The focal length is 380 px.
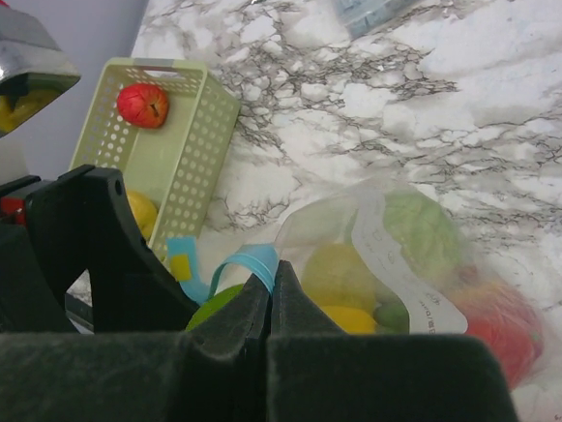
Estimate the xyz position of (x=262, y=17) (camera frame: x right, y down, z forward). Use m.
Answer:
(-0.025, -0.270, 0.536)

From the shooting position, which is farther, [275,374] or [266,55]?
[266,55]

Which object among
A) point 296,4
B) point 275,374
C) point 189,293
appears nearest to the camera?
point 275,374

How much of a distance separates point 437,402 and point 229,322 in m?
0.063

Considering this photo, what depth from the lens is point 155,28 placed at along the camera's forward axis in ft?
2.150

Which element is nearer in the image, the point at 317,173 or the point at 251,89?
the point at 317,173

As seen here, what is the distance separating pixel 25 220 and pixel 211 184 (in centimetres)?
36.1

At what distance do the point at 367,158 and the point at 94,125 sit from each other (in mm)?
392

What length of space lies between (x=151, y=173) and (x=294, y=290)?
513 mm

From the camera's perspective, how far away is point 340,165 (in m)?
0.428

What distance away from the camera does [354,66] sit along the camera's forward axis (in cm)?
44.6

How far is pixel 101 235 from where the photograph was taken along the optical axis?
182 millimetres

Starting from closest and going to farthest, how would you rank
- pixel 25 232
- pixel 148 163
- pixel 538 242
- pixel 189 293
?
pixel 25 232, pixel 189 293, pixel 538 242, pixel 148 163

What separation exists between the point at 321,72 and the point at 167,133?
0.821 feet

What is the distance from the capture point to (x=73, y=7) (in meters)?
0.637

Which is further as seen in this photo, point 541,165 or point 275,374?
point 541,165

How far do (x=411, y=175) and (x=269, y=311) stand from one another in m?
0.322

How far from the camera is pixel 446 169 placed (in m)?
0.370

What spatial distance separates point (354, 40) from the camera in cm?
45.4

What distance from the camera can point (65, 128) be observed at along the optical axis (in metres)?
0.660

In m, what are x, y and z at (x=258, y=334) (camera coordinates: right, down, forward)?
(-0.005, 0.026, 0.080)

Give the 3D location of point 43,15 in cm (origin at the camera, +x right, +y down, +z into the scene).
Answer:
(-37.0, -30.5, 60.3)

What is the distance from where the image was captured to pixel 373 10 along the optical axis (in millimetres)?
412
